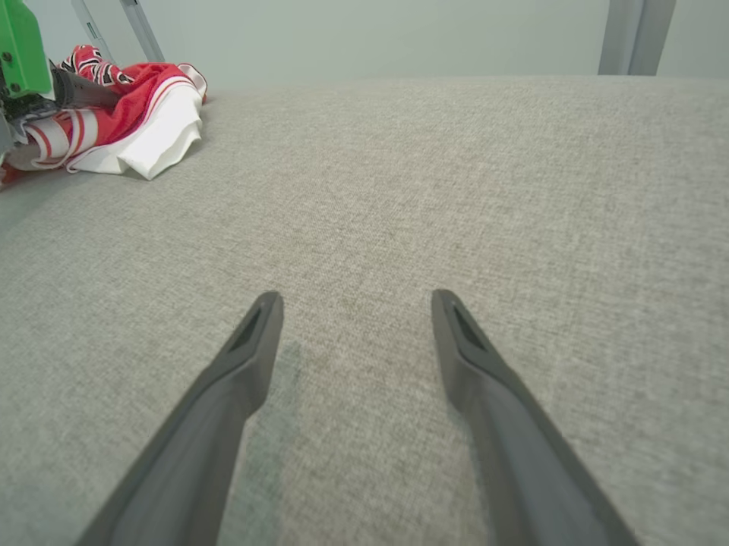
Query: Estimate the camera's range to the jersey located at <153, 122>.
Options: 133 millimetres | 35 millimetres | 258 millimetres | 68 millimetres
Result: 258 millimetres
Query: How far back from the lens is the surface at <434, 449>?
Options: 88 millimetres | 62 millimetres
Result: 88 millimetres
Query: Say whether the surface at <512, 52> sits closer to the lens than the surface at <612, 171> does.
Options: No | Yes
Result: No
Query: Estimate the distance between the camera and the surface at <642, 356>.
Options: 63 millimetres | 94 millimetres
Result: 94 millimetres
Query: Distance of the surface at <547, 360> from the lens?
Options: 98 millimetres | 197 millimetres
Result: 98 millimetres
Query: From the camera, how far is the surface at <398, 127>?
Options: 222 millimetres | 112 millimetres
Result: 222 millimetres
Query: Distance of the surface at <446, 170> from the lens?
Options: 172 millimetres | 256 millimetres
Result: 172 millimetres
